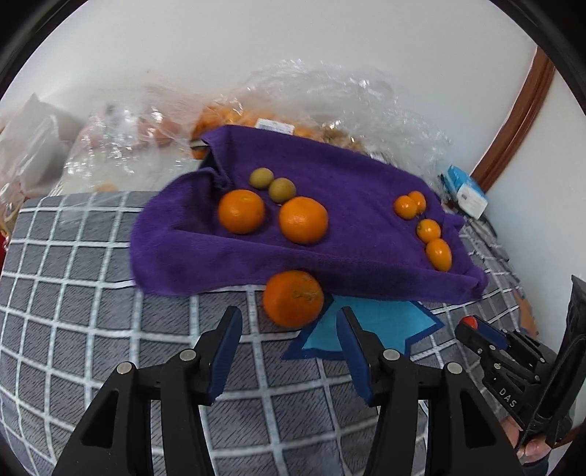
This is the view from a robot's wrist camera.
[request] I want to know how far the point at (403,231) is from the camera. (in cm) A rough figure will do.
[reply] Estimated at 26 cm.
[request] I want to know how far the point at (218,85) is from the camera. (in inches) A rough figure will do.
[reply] About 12 in.
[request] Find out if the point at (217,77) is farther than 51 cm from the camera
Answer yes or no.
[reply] No.
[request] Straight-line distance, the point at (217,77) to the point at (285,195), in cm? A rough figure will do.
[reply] That's roughly 29 cm.
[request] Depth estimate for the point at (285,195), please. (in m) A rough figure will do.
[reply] Depth: 0.22 m.
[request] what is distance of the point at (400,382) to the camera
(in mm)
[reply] It's roughly 58 mm from the lens.
